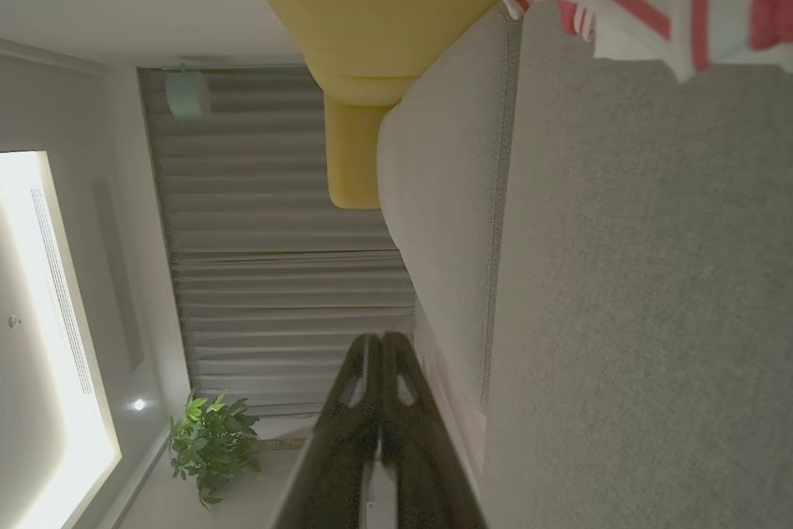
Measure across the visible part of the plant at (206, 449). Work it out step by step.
Real size: about 57.9 cm
Edge pixels: (170, 452), (251, 447)
Apparent size = sqrt((251 - 170)^2 + (452 - 447)^2) = 81 px
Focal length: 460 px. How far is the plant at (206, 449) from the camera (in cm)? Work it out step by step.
Distance = focal length * real size / apparent size = 460 * 57.9 / 81 = 328.8 cm
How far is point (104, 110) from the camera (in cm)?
322.9
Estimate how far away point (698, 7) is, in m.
0.092
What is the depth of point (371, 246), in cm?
369.9
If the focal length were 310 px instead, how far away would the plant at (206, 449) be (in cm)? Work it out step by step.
Distance = focal length * real size / apparent size = 310 * 57.9 / 81 = 221.6 cm
